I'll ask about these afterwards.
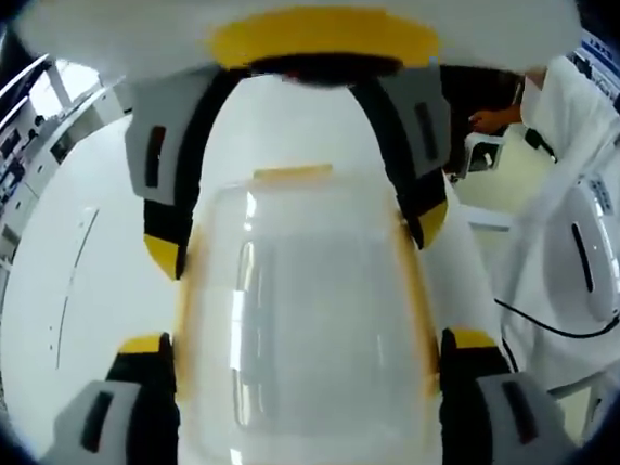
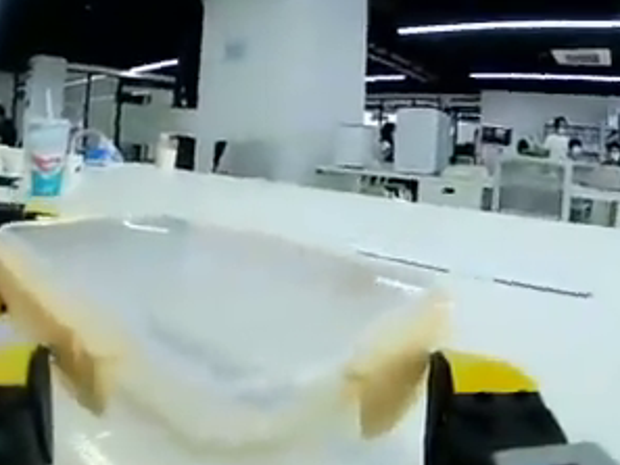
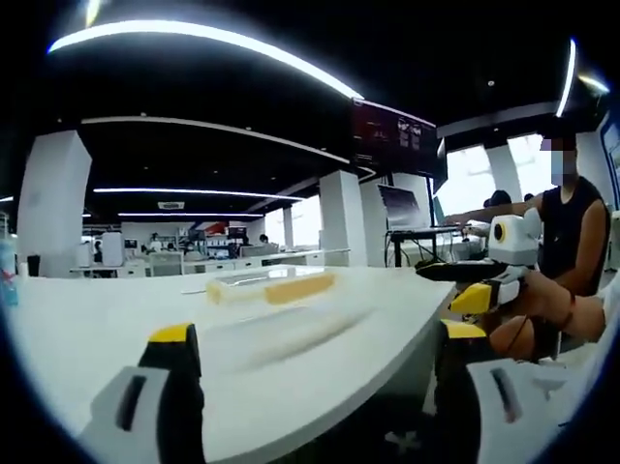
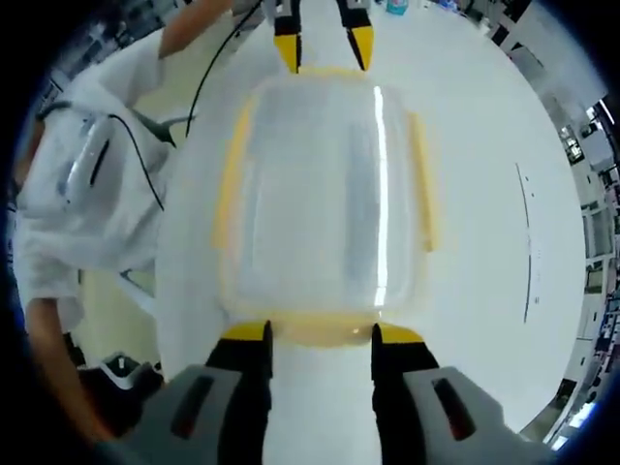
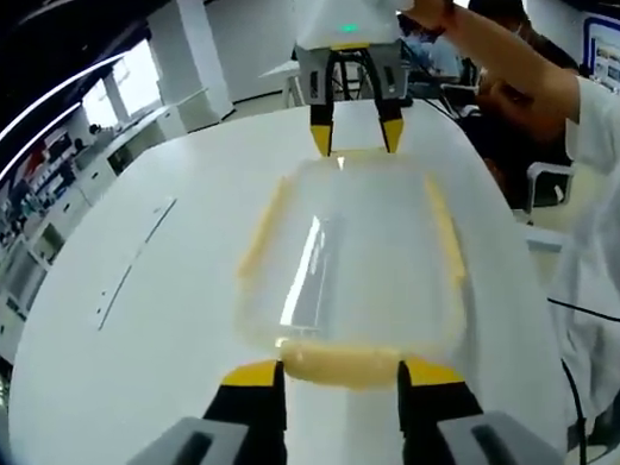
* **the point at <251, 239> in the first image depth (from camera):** 23.1 centimeters
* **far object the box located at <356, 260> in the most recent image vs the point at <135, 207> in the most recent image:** the point at <135, 207> in the most recent image
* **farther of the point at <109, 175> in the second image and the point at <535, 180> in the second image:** the point at <535, 180> in the second image
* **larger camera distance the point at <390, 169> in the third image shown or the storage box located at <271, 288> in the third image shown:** the point at <390, 169> in the third image shown
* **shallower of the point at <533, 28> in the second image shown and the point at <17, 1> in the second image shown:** the point at <17, 1> in the second image shown
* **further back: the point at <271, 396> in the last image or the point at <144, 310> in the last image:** the point at <144, 310> in the last image
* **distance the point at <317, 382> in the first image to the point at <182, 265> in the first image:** 13.4 centimeters
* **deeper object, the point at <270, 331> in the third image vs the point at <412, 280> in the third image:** the point at <412, 280> in the third image
